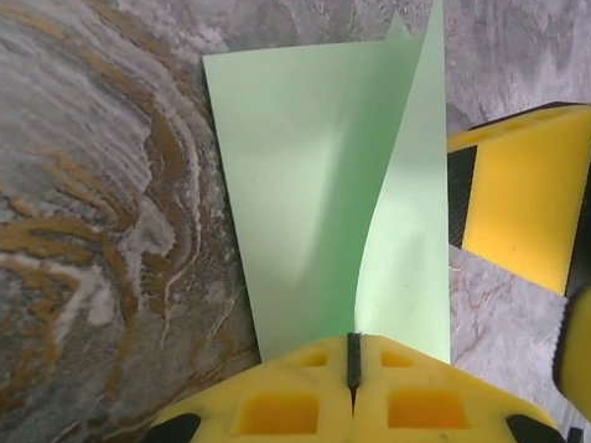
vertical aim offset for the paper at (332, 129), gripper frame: Up: 3.8 cm
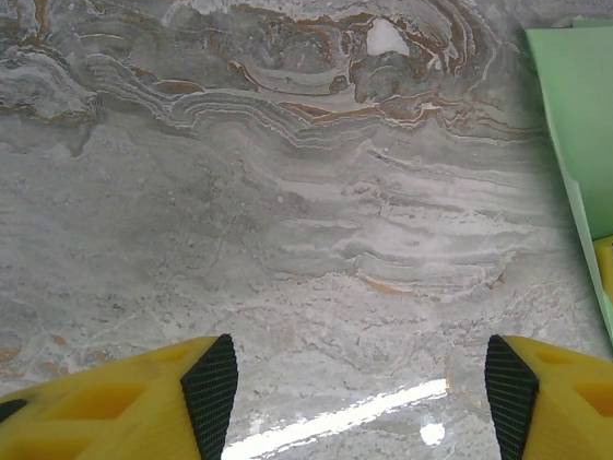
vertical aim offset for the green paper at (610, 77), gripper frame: Up: 3.0 cm
